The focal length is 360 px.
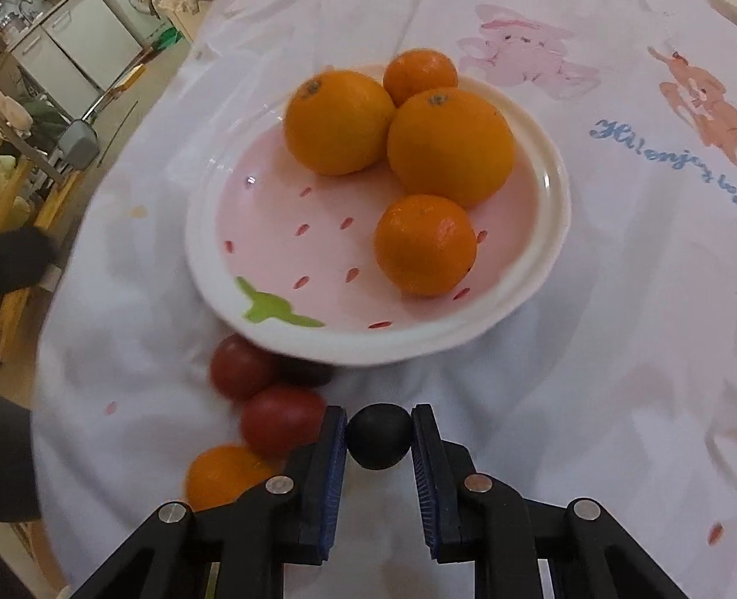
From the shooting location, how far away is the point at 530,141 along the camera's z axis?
0.166m

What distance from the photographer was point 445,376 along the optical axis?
0.483ft

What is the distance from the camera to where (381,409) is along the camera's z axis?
111mm

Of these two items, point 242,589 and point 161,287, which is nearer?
point 242,589

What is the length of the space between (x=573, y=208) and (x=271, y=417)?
0.172m

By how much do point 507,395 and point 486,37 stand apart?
10.77 inches

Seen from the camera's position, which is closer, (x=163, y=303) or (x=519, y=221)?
(x=519, y=221)

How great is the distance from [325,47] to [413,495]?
0.315 meters

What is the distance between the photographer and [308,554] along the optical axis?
58mm

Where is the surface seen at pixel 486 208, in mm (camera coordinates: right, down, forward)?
(60, -47, 175)

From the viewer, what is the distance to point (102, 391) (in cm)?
16.6

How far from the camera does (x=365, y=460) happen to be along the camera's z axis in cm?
10.9

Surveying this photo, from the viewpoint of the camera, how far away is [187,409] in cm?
15.8

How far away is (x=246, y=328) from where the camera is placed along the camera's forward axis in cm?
14.5

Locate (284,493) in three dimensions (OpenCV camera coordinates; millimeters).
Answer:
(-19, 42, 69)

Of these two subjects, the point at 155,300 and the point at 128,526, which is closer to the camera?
the point at 128,526

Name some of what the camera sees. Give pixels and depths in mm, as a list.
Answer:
- pink strawberry-pattern plate [253, 200]: 202 mm
- small dark round fruit [380, 436]: 105 mm

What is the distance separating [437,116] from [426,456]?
0.445 feet
